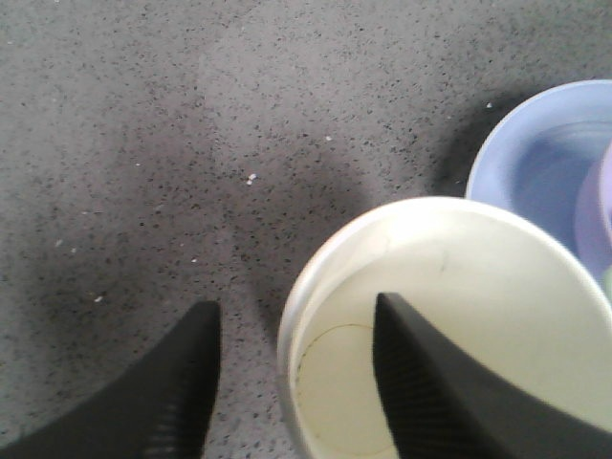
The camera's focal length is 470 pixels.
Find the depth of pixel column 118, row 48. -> 30.7 centimetres
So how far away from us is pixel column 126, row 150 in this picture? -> 27.7 centimetres
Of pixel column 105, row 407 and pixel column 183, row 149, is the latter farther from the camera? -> yes
